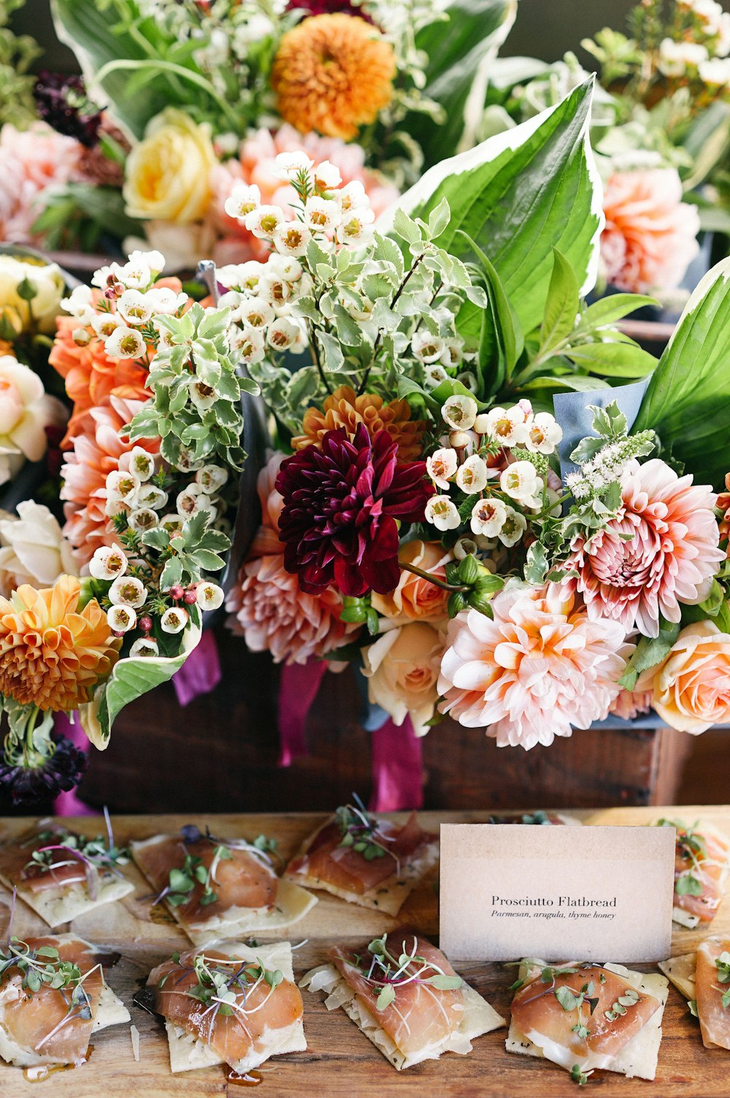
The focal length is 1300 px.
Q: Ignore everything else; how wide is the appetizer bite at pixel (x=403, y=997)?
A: About 1.9 inches.
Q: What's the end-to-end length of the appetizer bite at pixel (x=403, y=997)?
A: About 2.9 inches.
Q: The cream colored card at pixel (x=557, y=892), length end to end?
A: About 3.8 inches.
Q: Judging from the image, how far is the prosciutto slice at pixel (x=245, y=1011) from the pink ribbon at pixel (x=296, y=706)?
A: About 6.4 inches.
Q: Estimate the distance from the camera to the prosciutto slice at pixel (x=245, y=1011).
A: About 20.2 inches.
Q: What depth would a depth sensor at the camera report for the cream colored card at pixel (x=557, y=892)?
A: About 21.1 inches.
